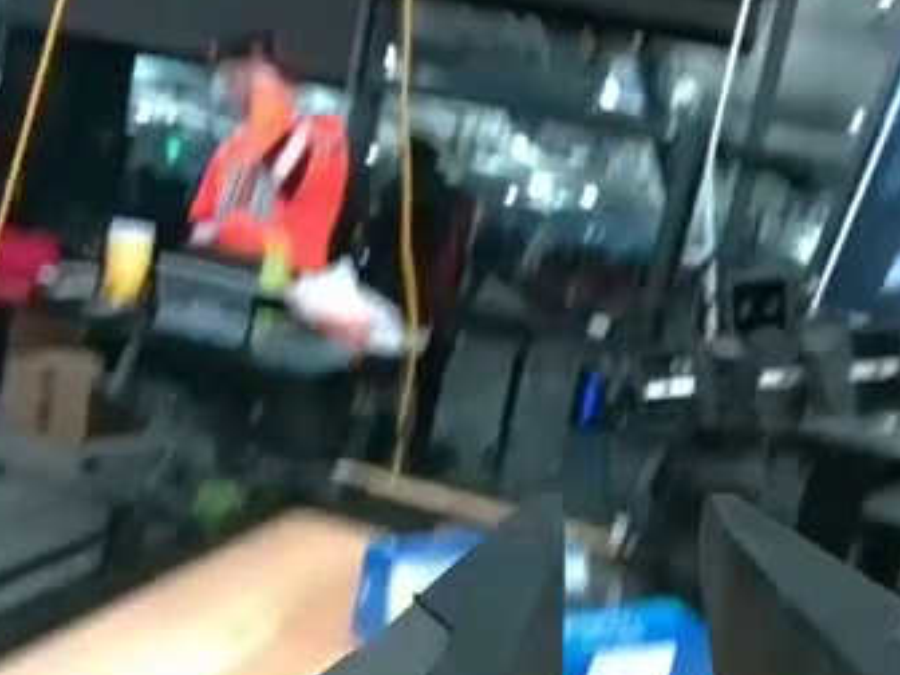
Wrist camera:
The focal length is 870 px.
Measured from the camera, the blue box near (638,665) is 519 mm away.
The side offset from the fingertips to the blue box near (638,665) works out to 42 mm to the right.
From the wrist cam's viewpoint, getting the tool on the blue box near (638,665) means going down.
